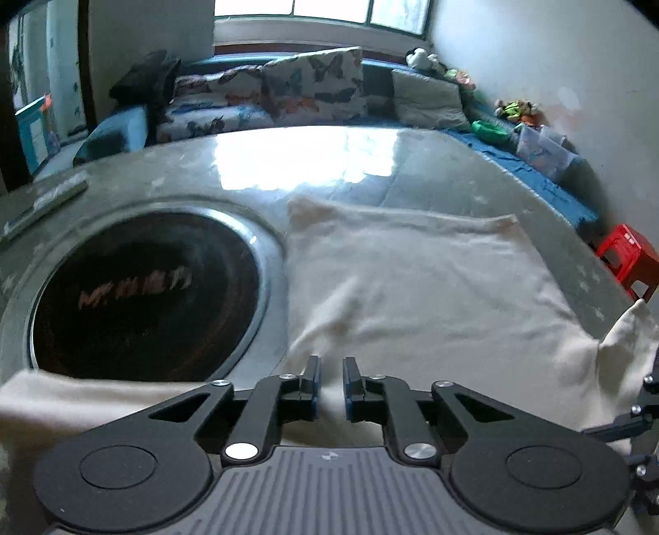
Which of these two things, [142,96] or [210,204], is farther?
[142,96]

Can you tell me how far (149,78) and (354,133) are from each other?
4.185ft

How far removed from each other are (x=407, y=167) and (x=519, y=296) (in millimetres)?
257

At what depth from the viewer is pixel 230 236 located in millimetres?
266

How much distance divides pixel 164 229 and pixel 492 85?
2516 mm

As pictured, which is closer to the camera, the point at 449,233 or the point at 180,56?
the point at 449,233

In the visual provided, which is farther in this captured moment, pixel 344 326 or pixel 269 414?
pixel 344 326

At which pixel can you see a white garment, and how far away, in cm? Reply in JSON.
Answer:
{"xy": [416, 280], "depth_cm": 24.0}

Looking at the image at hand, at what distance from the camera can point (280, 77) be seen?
52.45 inches

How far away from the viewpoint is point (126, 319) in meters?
0.193

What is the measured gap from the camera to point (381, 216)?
0.973ft

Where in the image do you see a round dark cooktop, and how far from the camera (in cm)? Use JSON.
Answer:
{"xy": [144, 297], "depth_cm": 20.9}

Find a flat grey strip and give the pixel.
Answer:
(44, 201)

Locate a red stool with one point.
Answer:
(626, 255)

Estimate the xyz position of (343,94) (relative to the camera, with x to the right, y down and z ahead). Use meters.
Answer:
(0.079, -1.133, 1.495)

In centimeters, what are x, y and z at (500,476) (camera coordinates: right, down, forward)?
(3.6, 3.9, 4.8)

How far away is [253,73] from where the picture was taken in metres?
1.271

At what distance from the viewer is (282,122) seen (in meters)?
1.429

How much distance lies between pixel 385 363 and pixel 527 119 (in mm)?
2201

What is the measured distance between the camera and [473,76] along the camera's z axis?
5.923 ft

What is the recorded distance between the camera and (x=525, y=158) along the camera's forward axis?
1.507 metres

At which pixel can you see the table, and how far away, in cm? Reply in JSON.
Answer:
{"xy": [165, 181], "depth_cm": 32.1}
